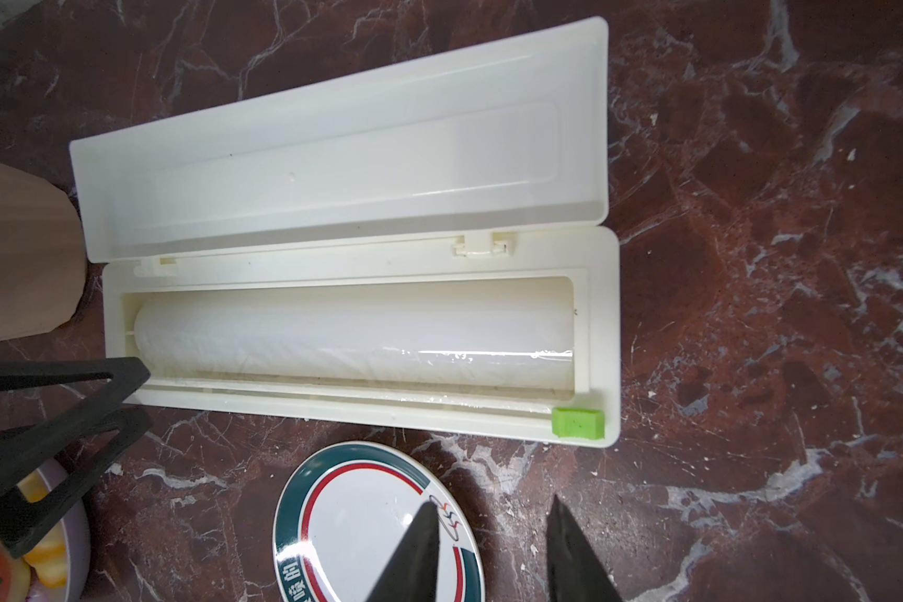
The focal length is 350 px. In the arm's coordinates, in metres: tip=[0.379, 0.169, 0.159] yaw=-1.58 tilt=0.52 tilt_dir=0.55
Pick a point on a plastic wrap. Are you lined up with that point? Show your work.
Plastic wrap: pixel (353, 336)
Spot straight below the gripper: (538, 429)
Gap right in the picture ≈ -0.104 m
Gap up in the picture ≈ 0.037 m
Picture right, in the arm's axes = (cos(yaw), sin(yaw)) = (cos(-1.58), sin(-1.58)) = (-0.009, -1.000)
Picture up, in the arm's axes = (-sin(yaw), cos(yaw)) = (1.000, -0.009)
Move = gap right × picture right + gap up × picture up = -0.104 × (-0.009, -1.000) + 0.037 × (1.000, -0.009) = (0.038, 0.104) m
Goal = tip + move = (0.379, 0.169) + (0.038, 0.104) = (0.417, 0.273) m
Distance to move = √(0.038² + 0.104²) = 0.111 m
Lined up (within 0.02 m)? 0.111 ≥ 0.02, so no
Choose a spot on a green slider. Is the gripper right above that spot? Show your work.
Green slider: pixel (576, 422)
Spot straight below the gripper: (538, 429)
Gap right in the picture ≈ 0.018 m
Gap up in the picture ≈ 0.007 m
Picture right, in the arm's axes = (cos(yaw), sin(yaw)) = (cos(-1.58), sin(-1.58)) = (-0.009, -1.000)
Picture up, in the arm's axes = (-sin(yaw), cos(yaw)) = (1.000, -0.009)
Move = gap right × picture right + gap up × picture up = 0.018 × (-0.009, -1.000) + 0.007 × (1.000, -0.009) = (0.007, -0.018) m
Goal = tip + move = (0.379, 0.169) + (0.007, -0.018) = (0.386, 0.151) m
Distance to move = √(0.007² + (-0.018)²) = 0.019 m
Lined up (within 0.02 m)? 0.019 < 0.02, so yes
